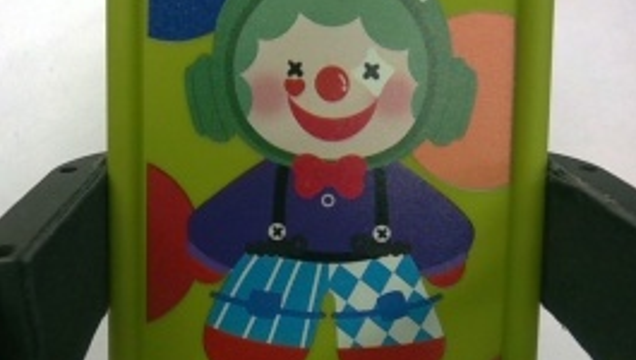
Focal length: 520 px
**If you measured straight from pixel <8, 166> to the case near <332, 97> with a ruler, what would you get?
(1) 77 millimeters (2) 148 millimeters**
(2)

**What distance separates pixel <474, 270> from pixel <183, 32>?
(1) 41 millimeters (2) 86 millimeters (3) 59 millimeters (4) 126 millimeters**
(3)

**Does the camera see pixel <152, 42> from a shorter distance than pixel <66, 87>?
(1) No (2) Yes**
(2)

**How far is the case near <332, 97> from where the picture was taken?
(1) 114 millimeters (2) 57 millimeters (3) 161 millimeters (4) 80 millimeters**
(4)

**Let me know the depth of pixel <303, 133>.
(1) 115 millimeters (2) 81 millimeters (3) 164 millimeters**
(2)

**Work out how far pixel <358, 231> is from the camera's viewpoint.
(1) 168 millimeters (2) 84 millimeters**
(2)

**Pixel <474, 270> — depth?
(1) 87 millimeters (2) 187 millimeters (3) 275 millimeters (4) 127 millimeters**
(1)

